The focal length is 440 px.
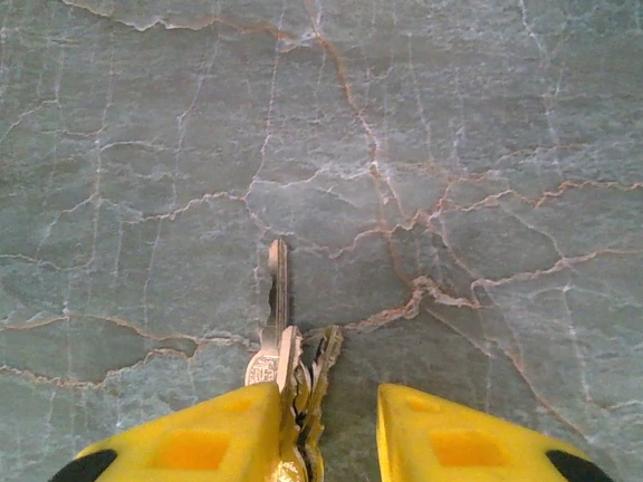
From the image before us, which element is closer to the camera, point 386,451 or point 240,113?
point 386,451

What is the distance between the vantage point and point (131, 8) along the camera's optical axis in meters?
0.116

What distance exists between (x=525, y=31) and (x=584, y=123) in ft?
0.079

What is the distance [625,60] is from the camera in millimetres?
90

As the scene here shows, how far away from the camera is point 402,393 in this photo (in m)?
0.084

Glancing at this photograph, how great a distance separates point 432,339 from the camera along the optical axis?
0.306 feet

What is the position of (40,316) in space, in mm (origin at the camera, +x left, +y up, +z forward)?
(73, -19, 113)

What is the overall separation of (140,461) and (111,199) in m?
0.071

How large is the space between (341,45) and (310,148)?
0.085 feet

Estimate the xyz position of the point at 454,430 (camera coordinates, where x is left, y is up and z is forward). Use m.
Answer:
(-0.022, -0.031, 0.070)

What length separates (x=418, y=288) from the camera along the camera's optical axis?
9.5 cm

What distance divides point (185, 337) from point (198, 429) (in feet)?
0.119

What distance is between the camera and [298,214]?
0.102m

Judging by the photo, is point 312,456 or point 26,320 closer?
point 312,456

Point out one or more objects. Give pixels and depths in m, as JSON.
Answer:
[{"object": "key", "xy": [277, 300], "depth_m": 0.101}]

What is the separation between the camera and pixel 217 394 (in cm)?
10.2

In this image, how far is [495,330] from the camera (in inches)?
3.57

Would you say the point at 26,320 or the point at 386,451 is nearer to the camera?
the point at 386,451
